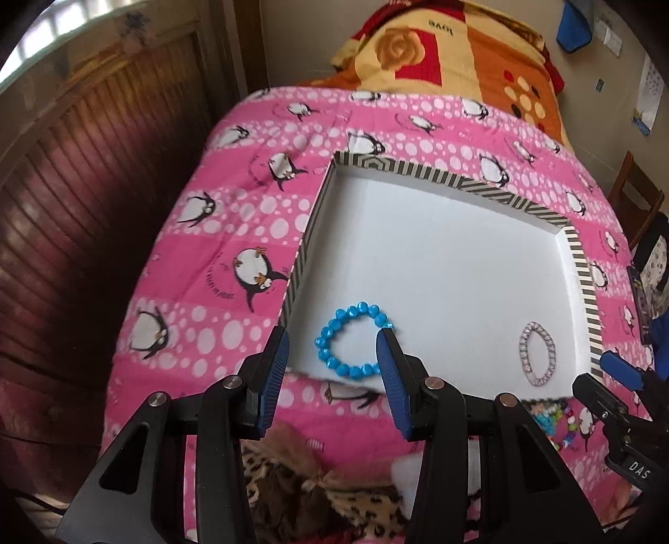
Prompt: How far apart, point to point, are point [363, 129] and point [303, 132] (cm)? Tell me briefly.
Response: I'd say 8.5 cm.

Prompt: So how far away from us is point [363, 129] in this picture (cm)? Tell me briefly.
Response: It's 32.1 cm away.

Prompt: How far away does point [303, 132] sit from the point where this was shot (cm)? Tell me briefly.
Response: Around 31.0 cm.

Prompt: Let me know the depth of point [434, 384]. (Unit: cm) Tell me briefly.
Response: Around 7.4 cm.

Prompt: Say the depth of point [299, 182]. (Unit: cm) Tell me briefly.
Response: Maybe 27.9 cm.

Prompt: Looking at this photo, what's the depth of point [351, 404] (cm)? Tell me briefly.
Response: Looks like 17.5 cm.

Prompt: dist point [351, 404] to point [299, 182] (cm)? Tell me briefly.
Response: 23.2 cm or so.

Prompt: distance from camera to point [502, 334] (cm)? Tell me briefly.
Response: Around 19.6 cm.

